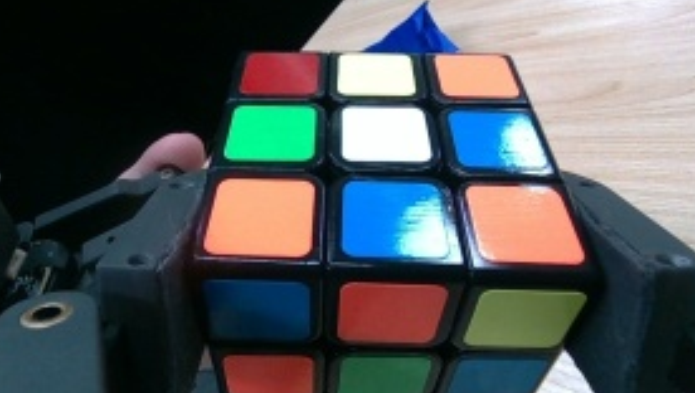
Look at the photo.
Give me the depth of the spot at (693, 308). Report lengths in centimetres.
7.1

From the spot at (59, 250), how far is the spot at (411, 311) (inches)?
5.4

